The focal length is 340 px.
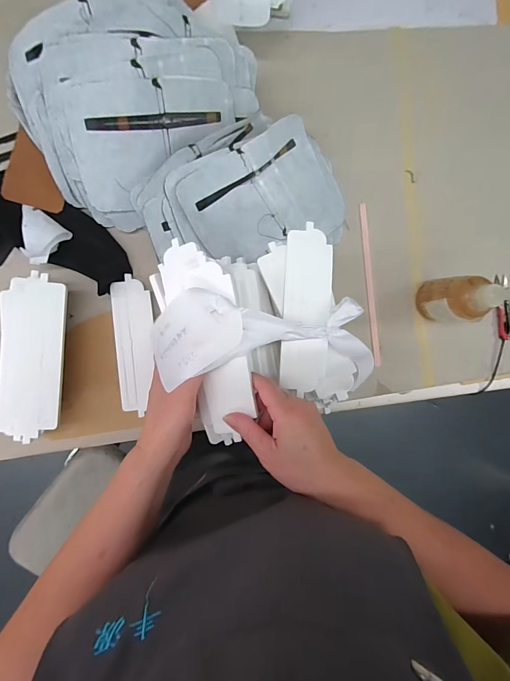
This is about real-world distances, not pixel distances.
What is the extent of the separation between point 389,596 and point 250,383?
19.9cm

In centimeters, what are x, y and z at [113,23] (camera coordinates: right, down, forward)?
(-14.8, -33.2, 35.3)

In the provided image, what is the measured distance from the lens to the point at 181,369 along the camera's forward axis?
32.7 centimetres

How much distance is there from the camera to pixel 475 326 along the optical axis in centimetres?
55.6

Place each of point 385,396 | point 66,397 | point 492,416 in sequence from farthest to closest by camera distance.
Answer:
1. point 492,416
2. point 385,396
3. point 66,397

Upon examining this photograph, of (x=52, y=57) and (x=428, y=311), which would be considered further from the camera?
(x=428, y=311)

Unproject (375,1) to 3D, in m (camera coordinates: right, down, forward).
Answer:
(0.178, -0.499, 0.496)

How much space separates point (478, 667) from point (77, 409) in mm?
475

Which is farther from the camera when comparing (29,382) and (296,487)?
(29,382)

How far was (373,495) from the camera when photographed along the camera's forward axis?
298 mm

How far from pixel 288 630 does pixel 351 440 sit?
66.87 inches

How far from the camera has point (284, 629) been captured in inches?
6.59

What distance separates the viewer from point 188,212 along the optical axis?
1.409 feet

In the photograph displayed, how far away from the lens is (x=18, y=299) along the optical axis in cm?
40.2

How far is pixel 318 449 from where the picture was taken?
0.306 m

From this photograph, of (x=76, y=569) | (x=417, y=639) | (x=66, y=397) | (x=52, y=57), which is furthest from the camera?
(x=66, y=397)

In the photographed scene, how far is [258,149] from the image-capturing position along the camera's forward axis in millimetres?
422

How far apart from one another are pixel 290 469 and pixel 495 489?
1728mm

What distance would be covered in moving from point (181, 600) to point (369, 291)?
1.477 feet

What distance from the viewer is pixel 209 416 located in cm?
36.1

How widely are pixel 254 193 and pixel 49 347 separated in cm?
32.4

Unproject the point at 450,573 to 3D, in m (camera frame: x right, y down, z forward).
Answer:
(0.157, 0.187, 0.270)

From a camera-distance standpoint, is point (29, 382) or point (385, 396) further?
point (385, 396)
